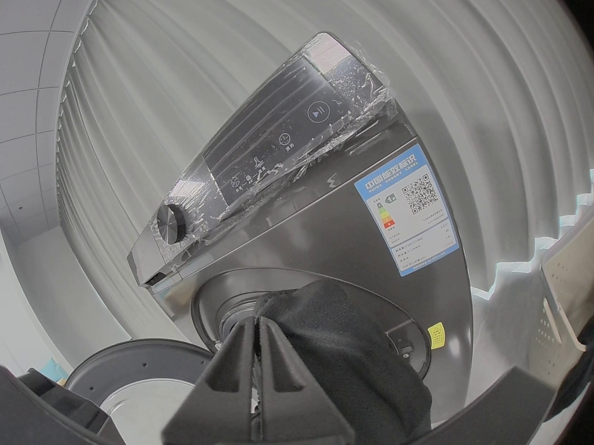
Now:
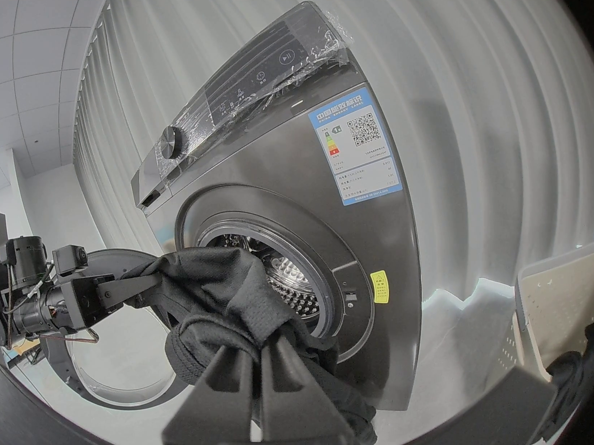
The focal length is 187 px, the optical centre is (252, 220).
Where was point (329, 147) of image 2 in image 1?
[382, 220]
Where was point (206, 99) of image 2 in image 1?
[209, 171]
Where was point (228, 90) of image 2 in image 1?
[240, 158]
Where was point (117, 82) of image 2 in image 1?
[94, 142]
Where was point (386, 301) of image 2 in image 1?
[442, 345]
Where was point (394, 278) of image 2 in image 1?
[451, 325]
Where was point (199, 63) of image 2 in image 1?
[176, 114]
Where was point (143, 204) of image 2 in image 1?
[146, 284]
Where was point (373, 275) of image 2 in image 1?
[430, 328]
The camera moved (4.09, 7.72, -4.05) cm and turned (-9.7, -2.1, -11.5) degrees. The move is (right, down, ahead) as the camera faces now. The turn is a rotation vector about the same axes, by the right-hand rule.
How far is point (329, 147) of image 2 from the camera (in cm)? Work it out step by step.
In image 1: (382, 220)
Lens distortion: too large to triangulate
Estimated depth ≈ 18.5 cm
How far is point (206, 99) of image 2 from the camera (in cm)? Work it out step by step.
In image 1: (209, 171)
Lens distortion: too large to triangulate
Estimated depth ≈ 24.4 cm
